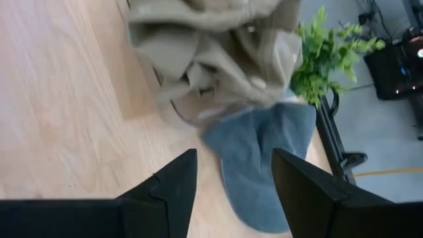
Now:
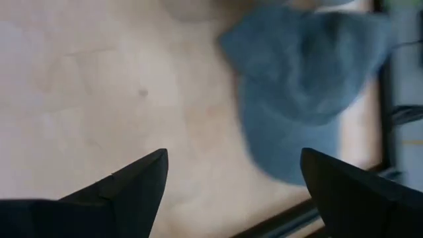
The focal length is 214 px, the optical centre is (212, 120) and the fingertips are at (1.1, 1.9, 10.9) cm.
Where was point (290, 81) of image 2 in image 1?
[254, 159]
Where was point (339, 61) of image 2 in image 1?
[285, 140]
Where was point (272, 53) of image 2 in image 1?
[238, 143]
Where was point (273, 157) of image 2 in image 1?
[253, 214]
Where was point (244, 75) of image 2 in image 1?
[223, 159]
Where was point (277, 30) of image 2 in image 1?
[239, 127]
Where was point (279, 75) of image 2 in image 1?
[245, 156]
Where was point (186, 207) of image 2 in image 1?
out of view
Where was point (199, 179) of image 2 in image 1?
out of view
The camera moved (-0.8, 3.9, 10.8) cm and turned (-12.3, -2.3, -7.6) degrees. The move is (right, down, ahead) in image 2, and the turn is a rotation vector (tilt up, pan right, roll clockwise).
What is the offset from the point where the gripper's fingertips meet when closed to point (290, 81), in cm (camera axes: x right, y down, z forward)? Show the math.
In image 1: (254, 159)
Lens distortion: small
Corrected for the turn = (254, 159) rotated by (12.3, 2.3, 7.6) degrees = (260, 119)
Parallax in y = 119 - 81 = 38 px
Pixels from centre = 119 - 120 = -1 px
Depth = (focal length * move down - pixels from centre * move ahead) / parallax = (214 * 3.9 - (-1) * 10.8) / 38 = (834.6 - (-10.8)) / 38 = 845.4 / 38 = 22.2 cm
Right of the camera = (x - centre x) * depth / focal length = (290 - 212) * 22.2 / 214 = 8.1 cm
Down from the camera = (y - centre y) * depth / focal length = (81 - 120) * 22.2 / 214 = -4.0 cm
Offset = (right, down, depth) - fingertips = (8.1, -4.0, 22.2) - (1.1, 1.9, 10.9) = (7.0, -5.9, 11.3) cm
Between the fingers? no
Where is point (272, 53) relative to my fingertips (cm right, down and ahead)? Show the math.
In image 1: (238, 143)
Lens distortion: small
Corrected for the turn = (238, 143) rotated by (12.3, 2.3, 7.6) degrees = (246, 101)
Parallax in y = 101 - 53 = 48 px
Pixels from centre = 101 - 120 = -19 px
Depth = (focal length * move down - pixels from centre * move ahead) / parallax = (214 * 3.9 - (-19) * 10.8) / 48 = (834.6 - (-205.2)) / 48 = 1039.8 / 48 = 21.7 cm
Right of the camera = (x - centre x) * depth / focal length = (272 - 212) * 21.7 / 214 = 6.1 cm
Down from the camera = (y - centre y) * depth / focal length = (53 - 120) * 21.7 / 214 = -6.8 cm
Offset = (right, down, depth) - fingertips = (6.1, -6.8, 21.7) - (1.1, 1.9, 10.9) = (5.0, -8.7, 10.8) cm
Between the fingers? no
